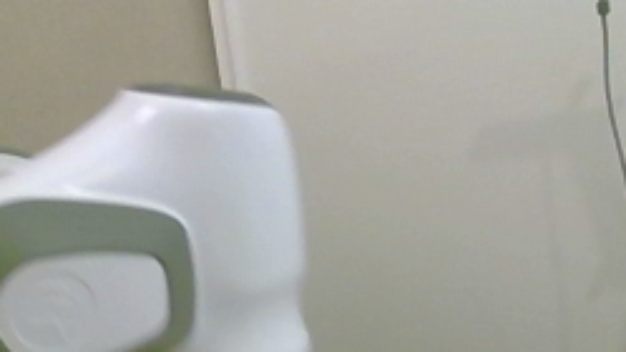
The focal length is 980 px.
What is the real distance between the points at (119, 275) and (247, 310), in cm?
6.8
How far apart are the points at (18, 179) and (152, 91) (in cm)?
6.9
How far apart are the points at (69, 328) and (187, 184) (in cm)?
7.7
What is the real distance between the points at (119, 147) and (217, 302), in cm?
7.9
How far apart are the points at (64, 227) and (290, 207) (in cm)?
10.2
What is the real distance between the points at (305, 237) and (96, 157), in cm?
10.1
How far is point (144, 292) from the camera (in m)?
0.394
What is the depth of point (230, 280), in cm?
42.5
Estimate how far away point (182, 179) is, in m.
0.412
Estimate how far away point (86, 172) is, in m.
0.405
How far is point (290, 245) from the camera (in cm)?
43.7
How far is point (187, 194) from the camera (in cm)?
41.3
